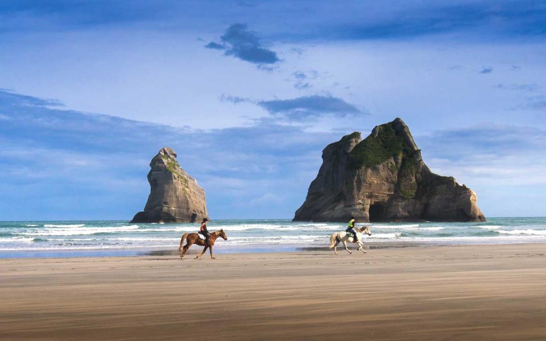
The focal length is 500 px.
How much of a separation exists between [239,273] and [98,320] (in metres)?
7.42

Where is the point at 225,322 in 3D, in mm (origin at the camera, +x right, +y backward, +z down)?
(-530, -5625, 1699)

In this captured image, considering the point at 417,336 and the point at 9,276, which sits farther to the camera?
the point at 9,276

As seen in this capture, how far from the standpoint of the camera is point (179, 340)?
15.7 feet

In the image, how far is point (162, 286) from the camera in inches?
392

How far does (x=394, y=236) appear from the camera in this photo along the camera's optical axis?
4056cm

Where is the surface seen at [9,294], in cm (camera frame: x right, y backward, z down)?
(-468, -895, 221)

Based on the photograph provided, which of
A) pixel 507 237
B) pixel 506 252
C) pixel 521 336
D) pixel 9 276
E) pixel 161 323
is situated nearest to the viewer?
pixel 521 336

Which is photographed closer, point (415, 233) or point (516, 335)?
point (516, 335)

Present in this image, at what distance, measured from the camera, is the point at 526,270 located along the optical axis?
492 inches

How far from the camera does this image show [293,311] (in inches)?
249

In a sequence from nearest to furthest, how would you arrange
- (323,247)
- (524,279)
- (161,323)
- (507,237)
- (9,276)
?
(161,323), (524,279), (9,276), (323,247), (507,237)

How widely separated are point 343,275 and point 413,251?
1303cm

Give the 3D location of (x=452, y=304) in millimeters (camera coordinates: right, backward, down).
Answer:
(2377, -6672, 1774)

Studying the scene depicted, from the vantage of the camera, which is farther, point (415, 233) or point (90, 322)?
point (415, 233)

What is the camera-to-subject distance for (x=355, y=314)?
19.8ft

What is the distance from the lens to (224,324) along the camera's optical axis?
18.0 feet

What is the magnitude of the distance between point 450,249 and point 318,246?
738cm

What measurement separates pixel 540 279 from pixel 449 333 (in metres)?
6.05

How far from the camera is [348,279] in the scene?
1057cm

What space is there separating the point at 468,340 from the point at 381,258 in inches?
571

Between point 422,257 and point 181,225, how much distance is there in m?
57.9

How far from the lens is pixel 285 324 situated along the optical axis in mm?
5484
